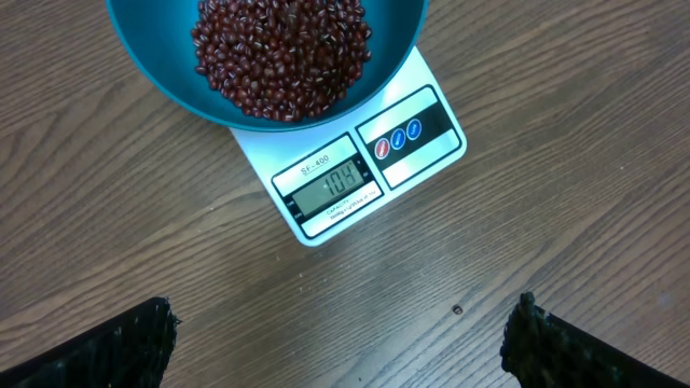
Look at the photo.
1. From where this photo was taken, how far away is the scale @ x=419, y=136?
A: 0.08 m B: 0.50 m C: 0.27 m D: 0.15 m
C
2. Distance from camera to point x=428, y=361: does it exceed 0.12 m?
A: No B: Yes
B
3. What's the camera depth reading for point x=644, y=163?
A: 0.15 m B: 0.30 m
B
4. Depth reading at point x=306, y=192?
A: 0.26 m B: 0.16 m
A
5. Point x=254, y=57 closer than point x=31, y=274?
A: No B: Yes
B
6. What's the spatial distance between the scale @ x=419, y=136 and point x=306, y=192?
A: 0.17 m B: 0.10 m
B
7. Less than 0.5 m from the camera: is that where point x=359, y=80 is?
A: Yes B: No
A
